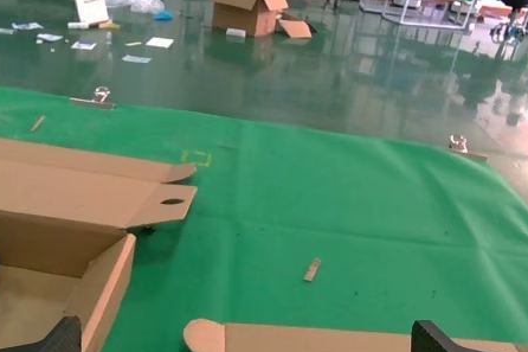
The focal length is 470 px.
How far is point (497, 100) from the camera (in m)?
3.369
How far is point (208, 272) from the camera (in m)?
0.426
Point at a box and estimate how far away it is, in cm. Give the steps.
Location: (242, 10)
Edges: (214, 7), (276, 15)
Size in the image = √((276 − 214)² + (15 − 7)²) = 63 px
Physical size ≈ 55.9 cm
Depth = focal length × physical size ÷ size in the image = 470 × 55.9 ÷ 63 = 417.0 cm
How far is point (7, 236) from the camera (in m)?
0.397
